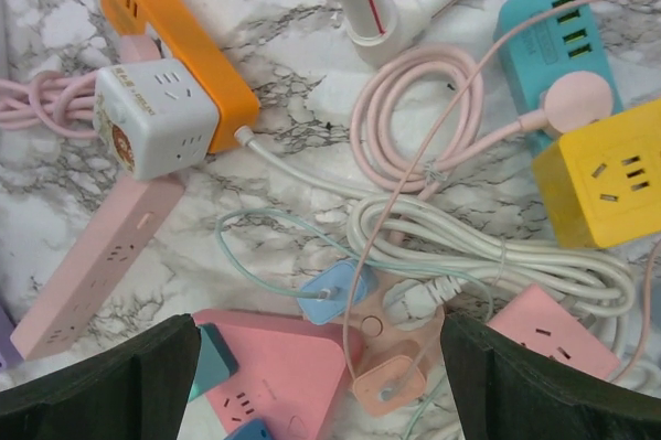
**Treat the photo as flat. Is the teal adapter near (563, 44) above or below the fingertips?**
above

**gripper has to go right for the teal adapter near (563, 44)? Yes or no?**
yes

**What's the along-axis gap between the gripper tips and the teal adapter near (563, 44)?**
18.6 cm

